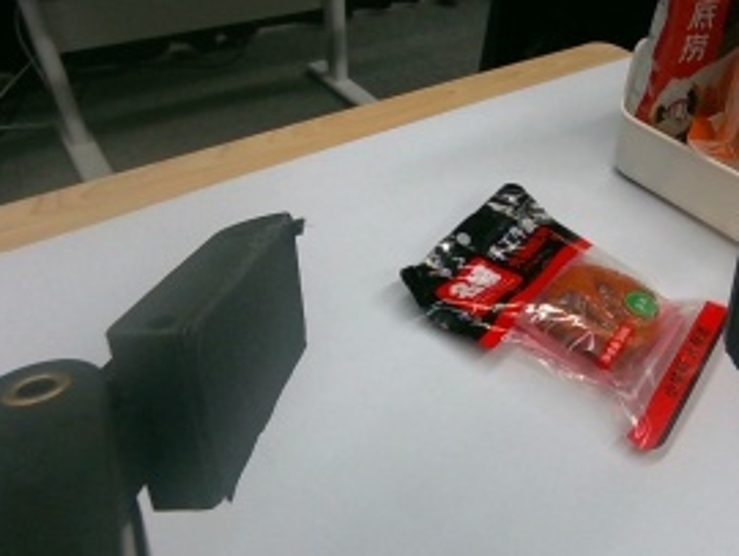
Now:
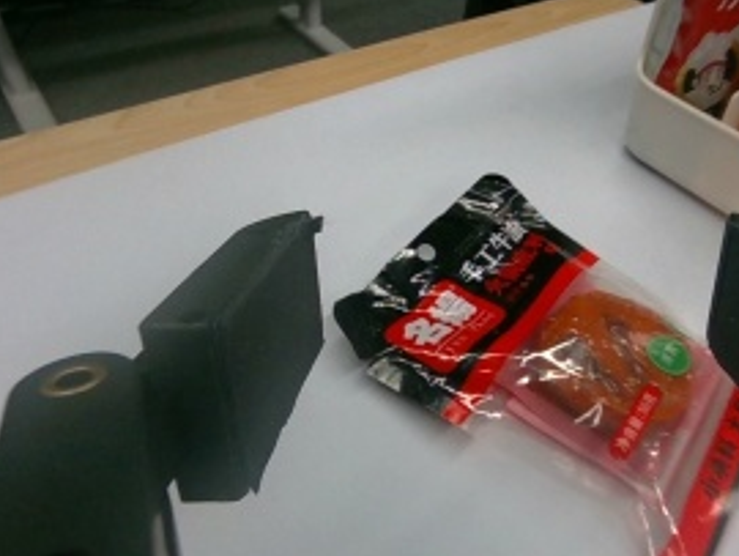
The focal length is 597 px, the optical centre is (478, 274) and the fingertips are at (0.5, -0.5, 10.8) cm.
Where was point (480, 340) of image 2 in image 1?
[504, 296]
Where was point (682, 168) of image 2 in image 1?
[659, 181]
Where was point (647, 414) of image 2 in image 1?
[623, 341]
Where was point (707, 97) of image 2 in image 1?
[675, 126]
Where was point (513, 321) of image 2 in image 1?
[527, 284]
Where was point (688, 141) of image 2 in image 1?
[662, 161]
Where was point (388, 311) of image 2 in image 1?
[438, 277]
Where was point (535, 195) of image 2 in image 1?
[543, 200]
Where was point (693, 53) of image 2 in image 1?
[662, 93]
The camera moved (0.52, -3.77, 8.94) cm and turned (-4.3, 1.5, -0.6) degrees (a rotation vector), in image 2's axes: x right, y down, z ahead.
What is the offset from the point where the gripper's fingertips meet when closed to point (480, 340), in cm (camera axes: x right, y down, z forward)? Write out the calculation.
Same point in image 1: (504, 296)
Lens distortion: small
Corrected for the turn = (504, 296) rotated by (4.3, -1.5, 0.6) degrees = (488, 251)
Parallax in y = 251 − 340 = -89 px
Pixels from centre = 251 − 274 = -23 px
Depth = (focal length × move down − pixels from centre × move ahead) / parallax = (597 × (-3.77) − (-23) × 8.94) / (-89) = (-2250.69 − (-205.62)) / (-89) = -2045.07 / (-89) = 23.0 cm
Right of the camera = (x − centre x) × depth / focal length = (480 − 478) × 23.0 / 597 = 0.1 cm
Down from the camera = (y − centre y) × depth / focal length = (340 − 274) × 23.0 / 597 = 2.5 cm
From the fingertips = (right, down, depth) − fingertips = (0.1, 2.5, 23.0) − (0.5, -0.5, 10.8) = (-0.4, 3.0, 12.2) cm
Would the fingertips close on that exact spot? no
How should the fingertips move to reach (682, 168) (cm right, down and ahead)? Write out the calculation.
Same point in image 1: (659, 181)
Lens distortion: small
Corrected for the turn = (659, 181) rotated by (4.3, -1.5, 0.6) degrees = (646, 137)
Parallax in x = 646 − 682 = -36 px
Pixels from centre = 646 − 478 = 168 px
Depth = (focal length × move right − pixels from centre × move ahead) / parallax = (597 × 0.52 − 168 × 8.94) / (-36) = (310.44 − 1501.92) / (-36) = -1191.48 / (-36) = 33.1 cm
Right of the camera = (x − centre x) × depth / focal length = (682 − 478) × 33.1 / 597 = 11.3 cm
Down from the camera = (y − centre y) × depth / focal length = (168 − 274) × 33.1 / 597 = -5.9 cm
From the fingertips = (right, down, depth) − fingertips = (11.3, -5.9, 33.1) − (0.5, -0.5, 10.8) = (10.8, -5.4, 22.3) cm
Would the fingertips close on that exact spot? no
